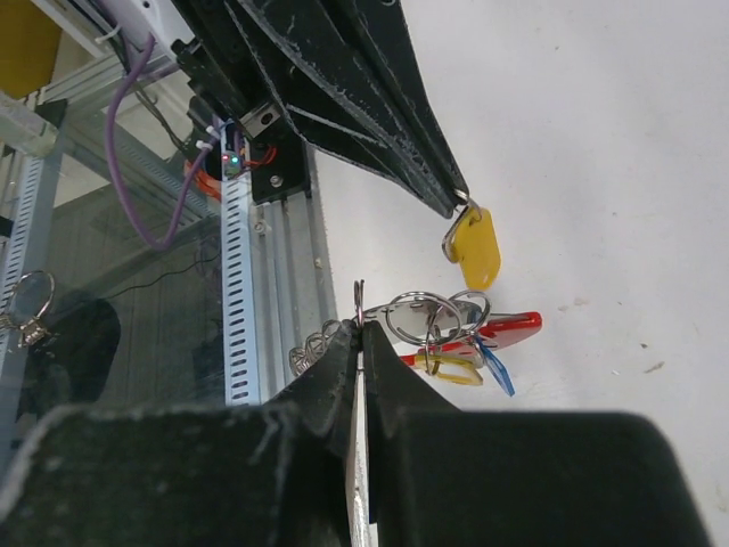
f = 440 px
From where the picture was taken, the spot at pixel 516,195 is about 39.8 centimetres away.
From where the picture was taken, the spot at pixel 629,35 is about 41.8 centimetres away.
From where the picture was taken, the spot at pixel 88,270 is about 61.8 centimetres away.
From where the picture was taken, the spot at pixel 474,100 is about 45.2 centimetres away.
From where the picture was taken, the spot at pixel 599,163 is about 38.2 centimetres away.
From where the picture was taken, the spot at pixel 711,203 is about 33.8 centimetres away.
